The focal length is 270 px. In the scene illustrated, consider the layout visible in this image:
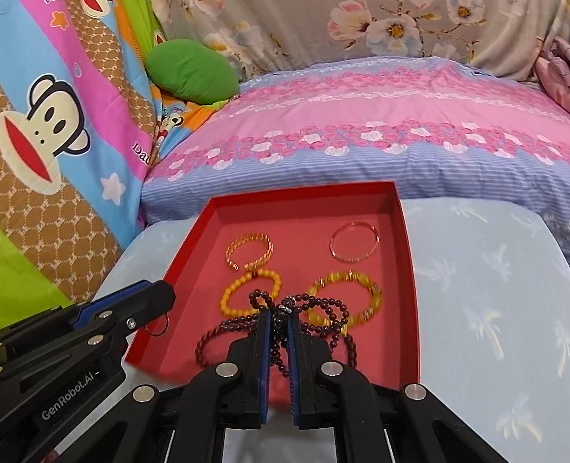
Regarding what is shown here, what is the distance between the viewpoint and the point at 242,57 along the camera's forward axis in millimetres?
935

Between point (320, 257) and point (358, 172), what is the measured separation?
14.8 cm

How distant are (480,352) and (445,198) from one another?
0.708ft

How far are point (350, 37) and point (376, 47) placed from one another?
0.356ft

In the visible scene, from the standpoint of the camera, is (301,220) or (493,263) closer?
(493,263)

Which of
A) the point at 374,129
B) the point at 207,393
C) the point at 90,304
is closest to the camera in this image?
the point at 207,393

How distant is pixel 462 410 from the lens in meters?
0.139

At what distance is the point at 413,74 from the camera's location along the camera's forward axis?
711mm

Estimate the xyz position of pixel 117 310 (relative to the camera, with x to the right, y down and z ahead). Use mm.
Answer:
(-81, 37, 108)

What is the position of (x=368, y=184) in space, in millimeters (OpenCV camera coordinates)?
(96, -55, 299)

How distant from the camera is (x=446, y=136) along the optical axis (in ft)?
1.240

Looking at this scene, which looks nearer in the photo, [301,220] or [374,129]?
[301,220]

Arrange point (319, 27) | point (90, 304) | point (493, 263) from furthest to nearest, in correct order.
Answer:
point (319, 27) → point (493, 263) → point (90, 304)

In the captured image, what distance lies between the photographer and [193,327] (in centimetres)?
26.6

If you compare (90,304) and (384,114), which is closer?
(90,304)

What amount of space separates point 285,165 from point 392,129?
20.9 centimetres

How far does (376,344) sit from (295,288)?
0.102 m

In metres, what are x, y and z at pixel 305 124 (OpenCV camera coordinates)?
(0.042, -0.218, 0.516)

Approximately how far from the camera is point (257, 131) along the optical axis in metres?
0.544

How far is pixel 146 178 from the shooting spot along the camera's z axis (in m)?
0.525

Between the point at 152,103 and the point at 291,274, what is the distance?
62.8 centimetres

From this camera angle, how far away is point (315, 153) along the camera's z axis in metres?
0.412

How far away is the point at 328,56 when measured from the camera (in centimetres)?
91.1
